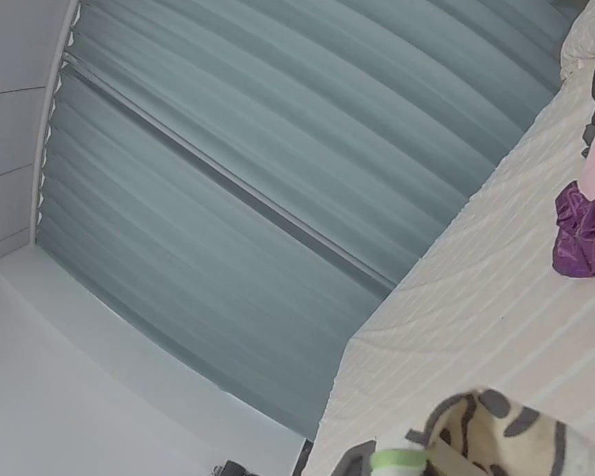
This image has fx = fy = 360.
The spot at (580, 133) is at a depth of 67 centimetres.
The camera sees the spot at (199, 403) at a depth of 248 centimetres.
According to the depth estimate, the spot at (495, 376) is 49 centimetres from the camera.
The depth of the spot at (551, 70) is 124 centimetres.
